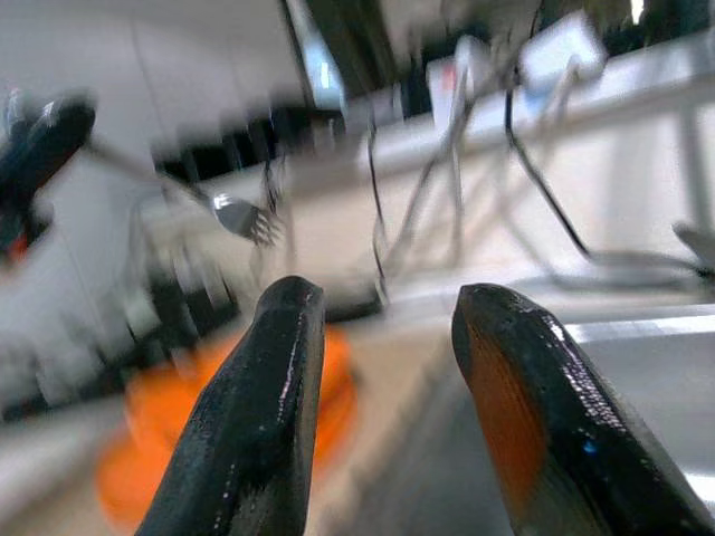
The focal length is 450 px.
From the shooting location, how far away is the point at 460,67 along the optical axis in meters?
0.50

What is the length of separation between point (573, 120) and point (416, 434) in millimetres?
364

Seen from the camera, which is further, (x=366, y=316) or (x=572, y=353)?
(x=366, y=316)

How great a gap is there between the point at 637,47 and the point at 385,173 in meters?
0.30

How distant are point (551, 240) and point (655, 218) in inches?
4.12

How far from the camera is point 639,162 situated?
46.1cm

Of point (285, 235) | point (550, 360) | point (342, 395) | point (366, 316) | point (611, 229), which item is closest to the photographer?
point (550, 360)

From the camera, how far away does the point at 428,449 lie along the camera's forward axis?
32.5cm

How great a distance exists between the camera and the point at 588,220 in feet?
1.63

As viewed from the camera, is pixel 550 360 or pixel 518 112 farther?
pixel 518 112

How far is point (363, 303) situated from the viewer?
64.5 centimetres

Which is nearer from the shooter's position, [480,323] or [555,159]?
[480,323]

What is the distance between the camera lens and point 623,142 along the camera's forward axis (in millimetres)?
462

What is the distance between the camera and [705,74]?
404 millimetres

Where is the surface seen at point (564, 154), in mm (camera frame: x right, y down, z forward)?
(231, -112, 489)

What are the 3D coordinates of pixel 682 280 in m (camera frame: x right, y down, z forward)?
(0.335, 0.025, 0.453)

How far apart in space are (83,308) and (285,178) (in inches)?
17.68

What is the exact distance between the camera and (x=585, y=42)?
0.42m

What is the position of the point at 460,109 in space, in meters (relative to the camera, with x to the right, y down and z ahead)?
(0.119, -0.165, 0.500)

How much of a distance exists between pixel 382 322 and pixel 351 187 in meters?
0.19

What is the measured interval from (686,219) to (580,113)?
0.15m

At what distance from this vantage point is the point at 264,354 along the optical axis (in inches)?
2.64

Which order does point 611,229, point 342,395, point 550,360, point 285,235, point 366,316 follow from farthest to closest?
point 285,235
point 366,316
point 611,229
point 342,395
point 550,360
